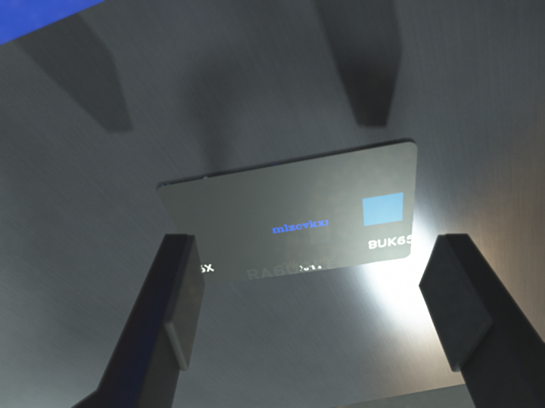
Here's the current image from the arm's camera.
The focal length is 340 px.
From the lens, the point at x=77, y=319 is about 6.6 inches away.
The card at x=300, y=214 has a depth from the camera of 4.8 inches.
The card at x=300, y=214 and the point at x=197, y=18 sit about 2.7 inches from each other.
The point at x=354, y=3 lies at a distance from the point at x=8, y=158 of about 4.4 inches.
